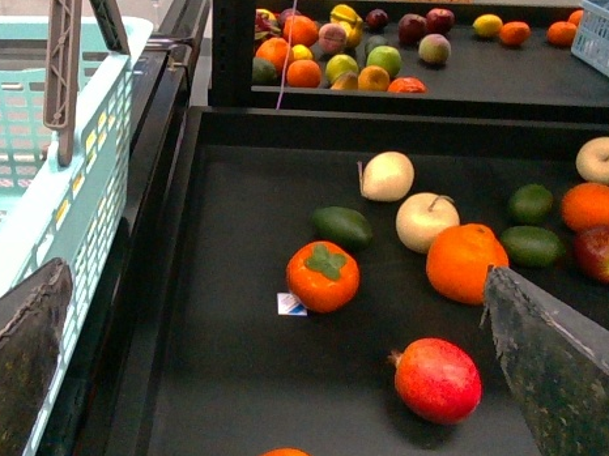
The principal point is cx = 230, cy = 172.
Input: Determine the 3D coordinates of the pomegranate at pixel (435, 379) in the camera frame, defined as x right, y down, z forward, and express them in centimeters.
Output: 19.4, 19.8, 48.8
